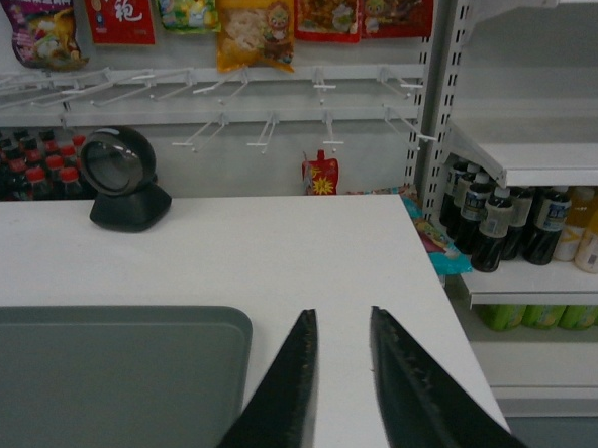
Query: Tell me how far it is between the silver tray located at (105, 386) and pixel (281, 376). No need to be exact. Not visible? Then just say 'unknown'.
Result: 331 mm.
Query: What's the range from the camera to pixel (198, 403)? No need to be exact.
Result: 325 mm.
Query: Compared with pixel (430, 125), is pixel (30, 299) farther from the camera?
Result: No.
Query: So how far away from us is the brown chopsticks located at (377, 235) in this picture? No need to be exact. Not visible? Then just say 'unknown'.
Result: unknown
